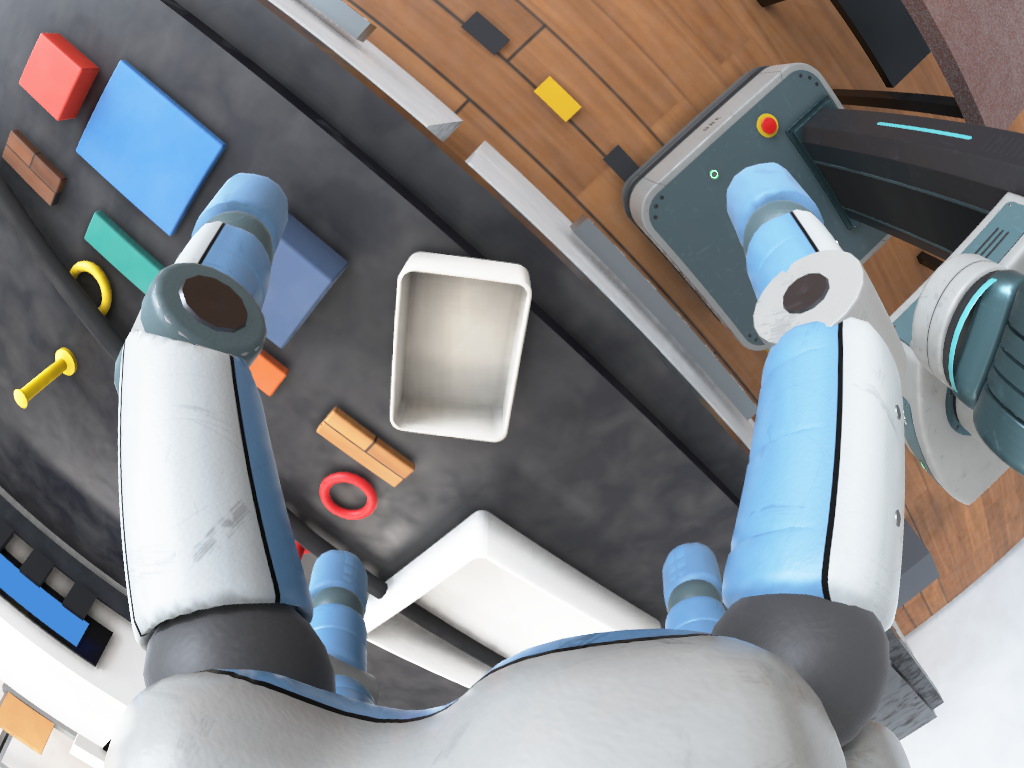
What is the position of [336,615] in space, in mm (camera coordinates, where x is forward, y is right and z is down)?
(149, -55, 72)

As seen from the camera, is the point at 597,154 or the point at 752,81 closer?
the point at 752,81

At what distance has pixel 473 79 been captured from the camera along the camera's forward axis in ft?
3.392

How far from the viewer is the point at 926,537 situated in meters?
1.824

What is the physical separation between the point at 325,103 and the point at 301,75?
0.102ft

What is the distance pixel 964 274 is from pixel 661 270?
98.8 cm

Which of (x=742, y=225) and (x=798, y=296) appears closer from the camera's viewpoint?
(x=798, y=296)

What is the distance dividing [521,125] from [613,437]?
886mm

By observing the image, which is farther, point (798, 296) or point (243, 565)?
point (798, 296)

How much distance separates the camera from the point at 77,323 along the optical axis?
392 millimetres

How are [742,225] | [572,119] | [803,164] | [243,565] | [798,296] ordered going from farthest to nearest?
[572,119] > [803,164] > [742,225] > [798,296] > [243,565]

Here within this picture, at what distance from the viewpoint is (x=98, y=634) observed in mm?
500

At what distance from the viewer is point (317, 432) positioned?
0.443 metres

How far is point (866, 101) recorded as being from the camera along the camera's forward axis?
888 millimetres

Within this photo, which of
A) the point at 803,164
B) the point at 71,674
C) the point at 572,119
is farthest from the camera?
the point at 572,119

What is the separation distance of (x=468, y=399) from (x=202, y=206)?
0.885 ft

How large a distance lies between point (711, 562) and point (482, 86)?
3.724ft

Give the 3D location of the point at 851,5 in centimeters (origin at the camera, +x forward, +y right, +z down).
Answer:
(71.9, 68.2, -76.0)

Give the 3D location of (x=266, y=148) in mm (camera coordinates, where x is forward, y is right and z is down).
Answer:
(335, -180, -173)

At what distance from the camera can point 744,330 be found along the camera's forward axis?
106.0 centimetres

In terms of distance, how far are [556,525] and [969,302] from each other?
416mm

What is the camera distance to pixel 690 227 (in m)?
0.958

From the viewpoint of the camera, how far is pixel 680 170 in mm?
906
